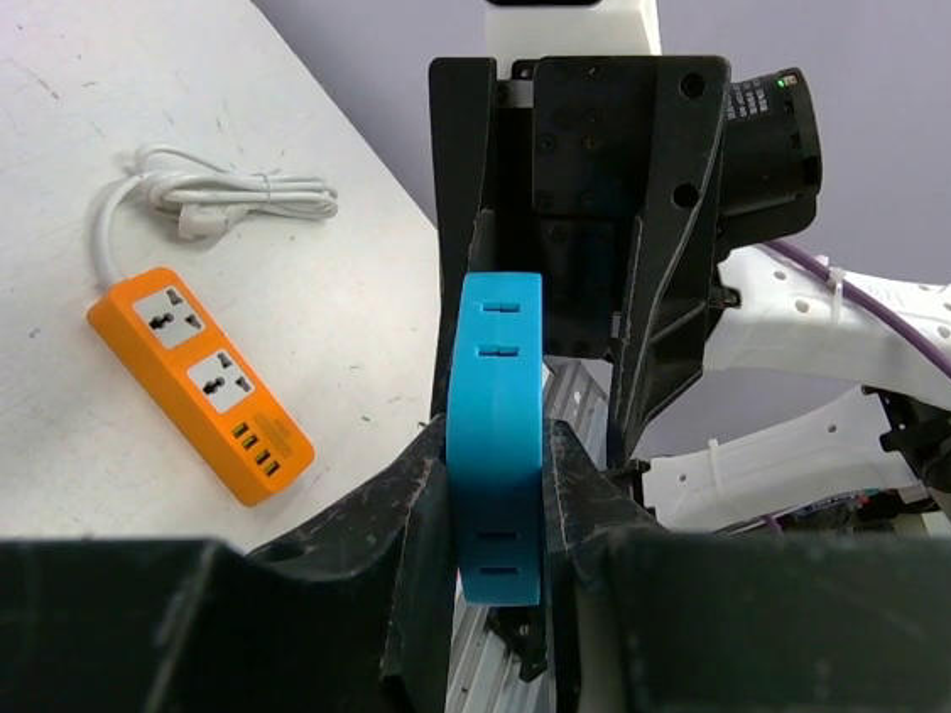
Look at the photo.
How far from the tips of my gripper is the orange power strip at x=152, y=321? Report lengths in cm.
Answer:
33.6 cm
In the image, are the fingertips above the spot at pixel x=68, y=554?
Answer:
yes
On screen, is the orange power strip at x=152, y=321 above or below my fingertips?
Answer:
above
